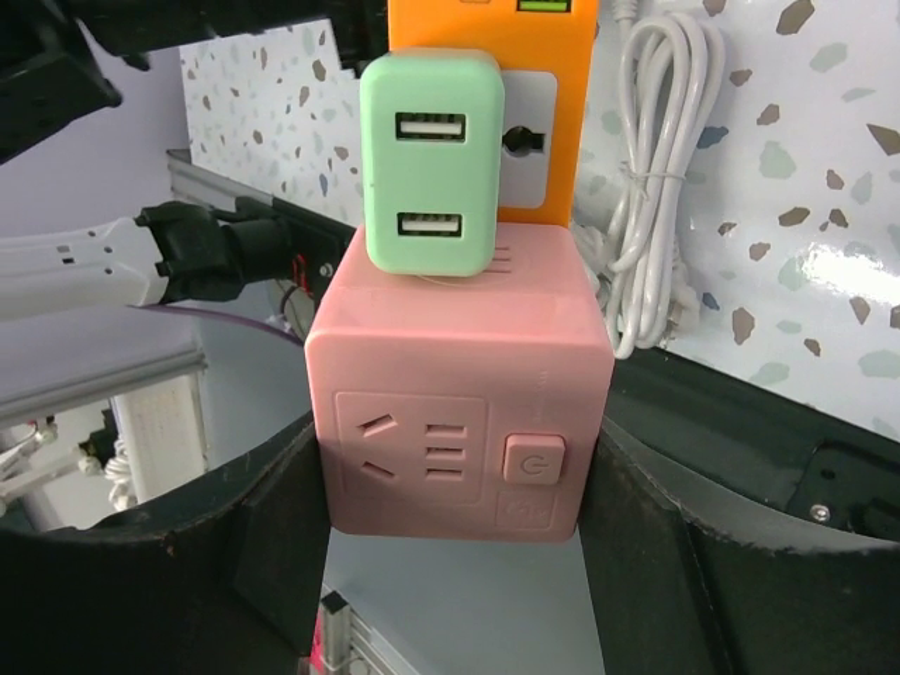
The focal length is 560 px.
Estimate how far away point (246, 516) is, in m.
0.081
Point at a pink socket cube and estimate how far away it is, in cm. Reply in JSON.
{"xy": [460, 390], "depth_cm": 10.6}
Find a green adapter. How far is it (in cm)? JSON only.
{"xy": [432, 104], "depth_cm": 9.2}
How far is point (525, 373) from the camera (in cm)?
10.4
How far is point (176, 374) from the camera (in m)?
0.835
